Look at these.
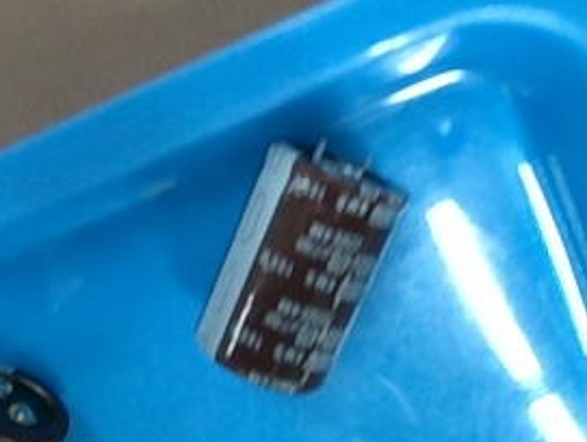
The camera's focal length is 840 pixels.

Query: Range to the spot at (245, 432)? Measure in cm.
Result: 20
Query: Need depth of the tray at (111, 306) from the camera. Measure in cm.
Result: 19
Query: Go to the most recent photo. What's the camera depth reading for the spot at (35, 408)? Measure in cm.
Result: 19
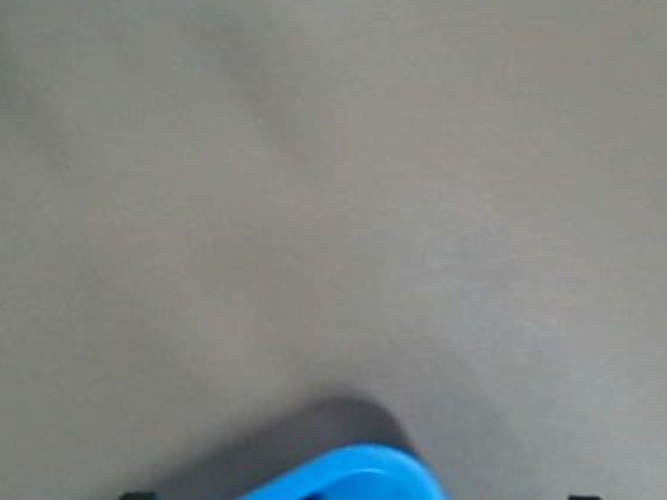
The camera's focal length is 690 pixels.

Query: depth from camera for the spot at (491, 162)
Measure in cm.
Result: 31
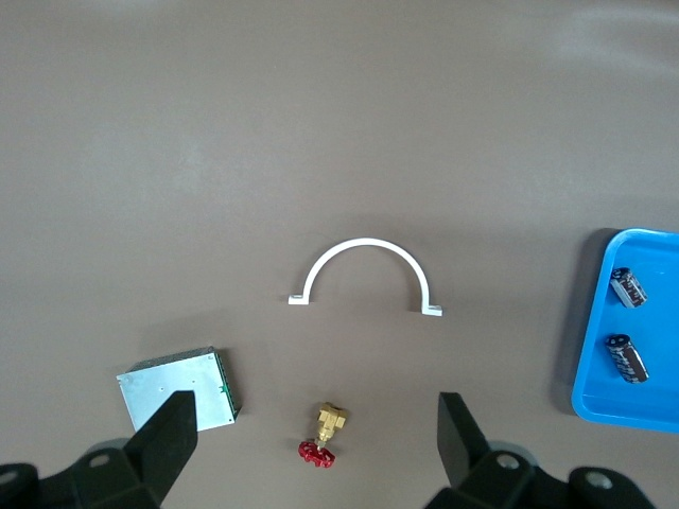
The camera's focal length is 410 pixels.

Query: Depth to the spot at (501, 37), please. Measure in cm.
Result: 51
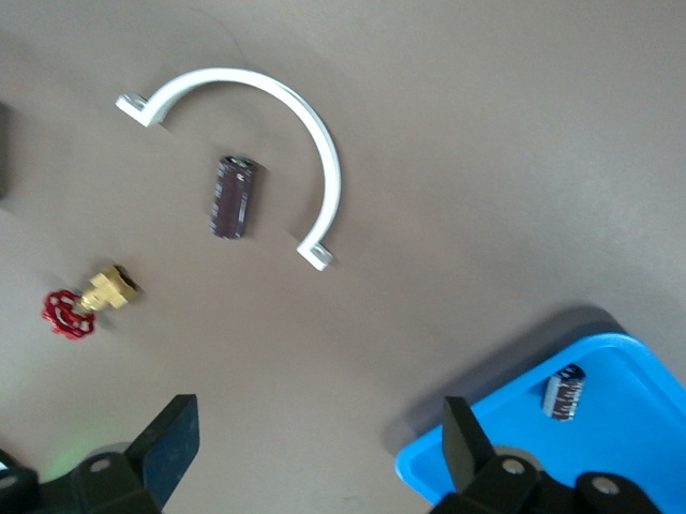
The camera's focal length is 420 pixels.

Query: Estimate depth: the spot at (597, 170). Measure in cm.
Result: 31
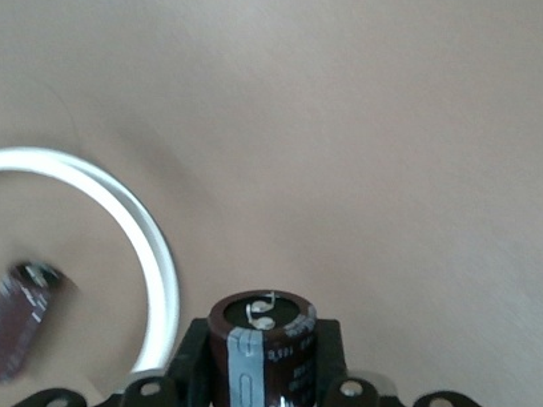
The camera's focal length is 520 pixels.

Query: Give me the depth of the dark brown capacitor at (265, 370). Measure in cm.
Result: 13
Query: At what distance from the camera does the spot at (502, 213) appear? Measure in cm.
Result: 27
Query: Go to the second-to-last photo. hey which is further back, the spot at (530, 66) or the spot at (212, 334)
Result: spot at (212, 334)
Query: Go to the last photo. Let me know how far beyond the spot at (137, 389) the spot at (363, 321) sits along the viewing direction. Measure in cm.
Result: 16
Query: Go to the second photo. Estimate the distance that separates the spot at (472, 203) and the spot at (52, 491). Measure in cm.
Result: 24
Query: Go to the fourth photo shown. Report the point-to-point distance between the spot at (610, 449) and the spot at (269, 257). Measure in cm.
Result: 39
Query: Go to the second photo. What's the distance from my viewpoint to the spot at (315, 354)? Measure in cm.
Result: 32
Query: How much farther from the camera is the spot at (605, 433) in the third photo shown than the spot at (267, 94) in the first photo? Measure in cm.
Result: 43
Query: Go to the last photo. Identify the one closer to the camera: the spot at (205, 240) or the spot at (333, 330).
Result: spot at (333, 330)
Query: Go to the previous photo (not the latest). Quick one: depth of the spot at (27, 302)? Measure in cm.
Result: 42
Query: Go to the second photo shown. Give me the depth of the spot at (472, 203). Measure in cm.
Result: 31
